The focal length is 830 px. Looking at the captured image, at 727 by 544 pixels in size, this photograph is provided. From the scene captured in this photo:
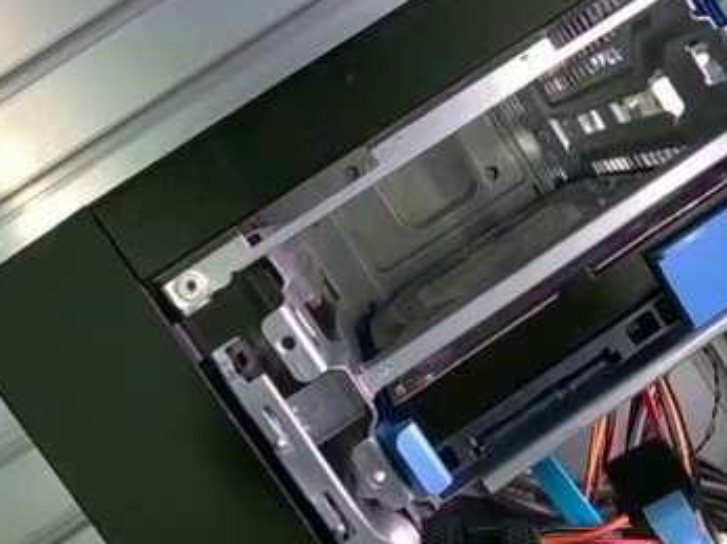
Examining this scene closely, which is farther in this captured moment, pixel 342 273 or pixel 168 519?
pixel 342 273

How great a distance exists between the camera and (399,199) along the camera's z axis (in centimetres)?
33.4

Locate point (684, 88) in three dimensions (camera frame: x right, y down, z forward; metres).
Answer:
(0.083, -0.047, 0.207)

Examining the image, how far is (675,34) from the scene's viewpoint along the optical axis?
0.633 feet

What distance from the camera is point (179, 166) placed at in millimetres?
162

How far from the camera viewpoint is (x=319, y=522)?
0.579 feet

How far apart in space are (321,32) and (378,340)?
137 mm

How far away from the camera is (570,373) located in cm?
19.0

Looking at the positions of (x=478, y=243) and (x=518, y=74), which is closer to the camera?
(x=518, y=74)

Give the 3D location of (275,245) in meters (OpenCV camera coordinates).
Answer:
(-0.018, -0.005, 0.171)

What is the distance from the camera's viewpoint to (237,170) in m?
0.163

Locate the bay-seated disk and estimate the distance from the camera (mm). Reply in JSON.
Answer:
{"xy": [593, 352], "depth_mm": 189}

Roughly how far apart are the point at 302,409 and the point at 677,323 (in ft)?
0.292

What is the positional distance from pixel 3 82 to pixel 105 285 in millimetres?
206

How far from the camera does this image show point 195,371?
16.6 cm

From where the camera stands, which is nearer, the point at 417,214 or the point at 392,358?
the point at 392,358

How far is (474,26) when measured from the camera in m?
0.162
